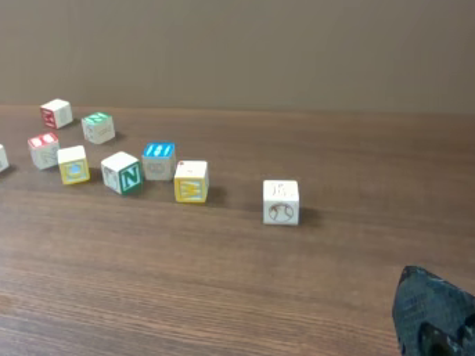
Question: For the next grasp on the pale cube at [280, 190], shift left or shift right? Tell me briefly.
Answer: The pale cube at [280, 190] is positioned to the gripper's right.

Question: Is the gripper going to be short of the pale cube at [280, 190] even after moving 510mm in the direction it points? Yes or no?
Answer: no

